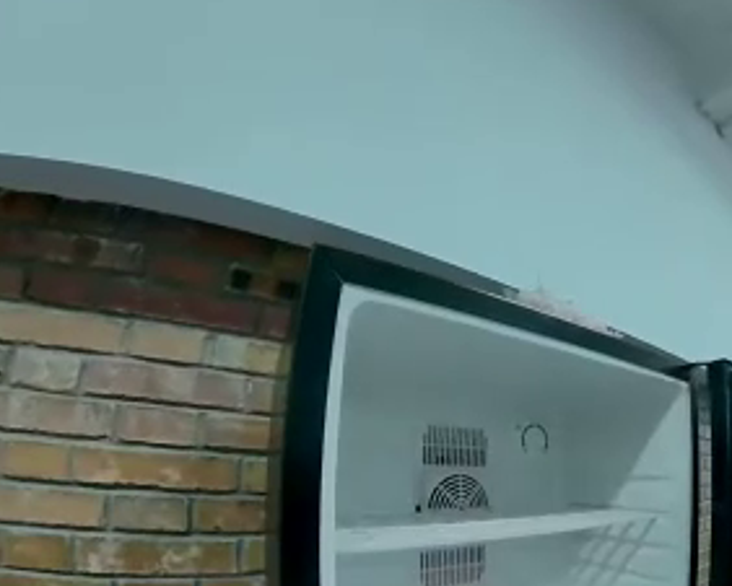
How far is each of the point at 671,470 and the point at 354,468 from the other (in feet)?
1.216

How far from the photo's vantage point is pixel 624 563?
324mm

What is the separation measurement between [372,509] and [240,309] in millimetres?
405

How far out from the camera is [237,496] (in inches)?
22.85

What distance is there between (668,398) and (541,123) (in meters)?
0.773

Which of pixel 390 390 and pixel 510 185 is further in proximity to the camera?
pixel 510 185

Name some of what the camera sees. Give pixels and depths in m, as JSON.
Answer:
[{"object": "fridge", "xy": [486, 509], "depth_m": 0.436}]

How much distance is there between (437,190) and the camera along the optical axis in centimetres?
72.3

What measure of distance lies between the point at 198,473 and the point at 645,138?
1472 mm

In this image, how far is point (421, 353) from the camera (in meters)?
0.343

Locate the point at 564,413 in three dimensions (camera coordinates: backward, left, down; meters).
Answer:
(-0.509, -0.285, 0.171)

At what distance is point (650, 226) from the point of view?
3.152ft

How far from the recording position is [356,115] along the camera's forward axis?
2.355ft

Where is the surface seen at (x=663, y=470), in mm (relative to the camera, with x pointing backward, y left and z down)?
(-322, -327, 191)

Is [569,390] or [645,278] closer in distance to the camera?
[569,390]

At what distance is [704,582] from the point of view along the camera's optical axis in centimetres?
23.5

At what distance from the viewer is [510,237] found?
29.41 inches

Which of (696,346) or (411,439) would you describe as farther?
(696,346)
